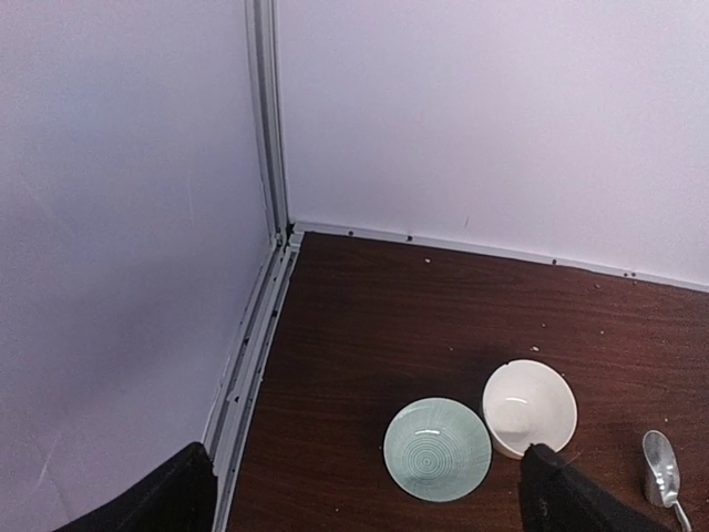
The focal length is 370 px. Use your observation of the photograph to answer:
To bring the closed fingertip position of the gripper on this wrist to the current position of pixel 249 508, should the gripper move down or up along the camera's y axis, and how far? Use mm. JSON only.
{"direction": "down", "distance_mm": 191}

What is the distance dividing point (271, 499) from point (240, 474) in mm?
44

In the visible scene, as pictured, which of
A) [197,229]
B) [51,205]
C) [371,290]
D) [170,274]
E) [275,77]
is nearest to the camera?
[51,205]

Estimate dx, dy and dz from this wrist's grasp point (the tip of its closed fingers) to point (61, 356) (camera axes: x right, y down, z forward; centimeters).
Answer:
(-18.8, -0.4, 8.2)

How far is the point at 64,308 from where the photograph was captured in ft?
0.58

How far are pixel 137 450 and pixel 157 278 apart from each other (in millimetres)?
152

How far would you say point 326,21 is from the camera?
1.281ft

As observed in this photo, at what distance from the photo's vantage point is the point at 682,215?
508mm

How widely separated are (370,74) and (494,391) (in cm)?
42.2

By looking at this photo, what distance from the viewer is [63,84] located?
0.14m

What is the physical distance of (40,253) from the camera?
154 millimetres

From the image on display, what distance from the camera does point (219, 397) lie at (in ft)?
1.39

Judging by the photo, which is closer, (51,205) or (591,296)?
(51,205)

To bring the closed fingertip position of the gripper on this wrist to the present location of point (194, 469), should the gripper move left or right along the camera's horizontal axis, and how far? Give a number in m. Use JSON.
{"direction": "left", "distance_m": 0.046}

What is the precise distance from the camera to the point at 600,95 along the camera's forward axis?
0.40 m

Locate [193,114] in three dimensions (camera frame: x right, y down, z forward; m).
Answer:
(-0.162, -0.154, 0.306)

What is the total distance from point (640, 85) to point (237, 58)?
538mm

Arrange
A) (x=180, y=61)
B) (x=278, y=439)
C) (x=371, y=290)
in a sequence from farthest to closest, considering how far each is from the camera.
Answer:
(x=371, y=290)
(x=278, y=439)
(x=180, y=61)

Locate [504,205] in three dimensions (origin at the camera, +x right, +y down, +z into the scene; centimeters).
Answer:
(22.5, -11.5, 56.4)

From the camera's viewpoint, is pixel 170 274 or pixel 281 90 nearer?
pixel 170 274

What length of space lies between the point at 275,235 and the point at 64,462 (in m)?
0.49

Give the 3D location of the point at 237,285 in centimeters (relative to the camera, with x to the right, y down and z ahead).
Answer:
(-17.4, 1.1, 49.4)

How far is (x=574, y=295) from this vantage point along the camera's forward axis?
0.56 meters

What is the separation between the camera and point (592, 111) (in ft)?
1.39

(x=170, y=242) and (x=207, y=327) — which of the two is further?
(x=207, y=327)

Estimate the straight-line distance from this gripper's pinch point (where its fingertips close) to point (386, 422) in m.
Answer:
0.34

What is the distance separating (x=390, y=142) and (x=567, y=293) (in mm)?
376
